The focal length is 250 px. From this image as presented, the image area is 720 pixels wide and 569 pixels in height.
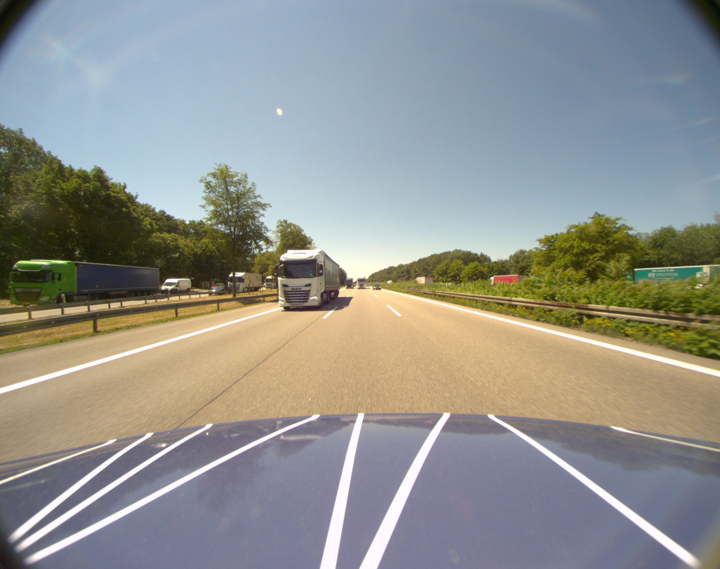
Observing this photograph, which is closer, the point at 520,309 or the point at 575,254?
the point at 520,309

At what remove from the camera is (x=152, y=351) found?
22.8 ft

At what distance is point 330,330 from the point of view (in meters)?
9.06

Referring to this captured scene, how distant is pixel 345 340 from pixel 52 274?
92.7 feet

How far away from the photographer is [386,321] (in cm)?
1089

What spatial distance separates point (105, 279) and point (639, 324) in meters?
39.1

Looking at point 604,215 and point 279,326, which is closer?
point 279,326

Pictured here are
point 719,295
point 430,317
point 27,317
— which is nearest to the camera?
point 719,295

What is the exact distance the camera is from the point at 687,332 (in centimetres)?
531

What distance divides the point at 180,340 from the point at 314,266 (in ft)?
31.4

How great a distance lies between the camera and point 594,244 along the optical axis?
3231 cm

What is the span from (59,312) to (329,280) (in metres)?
19.5

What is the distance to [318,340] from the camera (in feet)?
24.5

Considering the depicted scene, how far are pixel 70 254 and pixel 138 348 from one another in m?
38.1

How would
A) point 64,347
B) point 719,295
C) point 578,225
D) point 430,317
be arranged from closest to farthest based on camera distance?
1. point 719,295
2. point 64,347
3. point 430,317
4. point 578,225

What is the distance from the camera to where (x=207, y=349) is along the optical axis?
22.4 ft

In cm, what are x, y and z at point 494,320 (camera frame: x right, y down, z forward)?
(539, 134, 1022)

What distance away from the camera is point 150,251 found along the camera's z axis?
46.5 metres

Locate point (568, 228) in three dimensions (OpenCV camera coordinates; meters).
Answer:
(29.10, -8.28, 35.55)

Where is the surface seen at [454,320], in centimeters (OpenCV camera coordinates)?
(388, 137, 1055)

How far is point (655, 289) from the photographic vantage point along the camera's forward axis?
696 centimetres

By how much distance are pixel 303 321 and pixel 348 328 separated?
3104 millimetres

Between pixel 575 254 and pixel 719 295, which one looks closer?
pixel 719 295
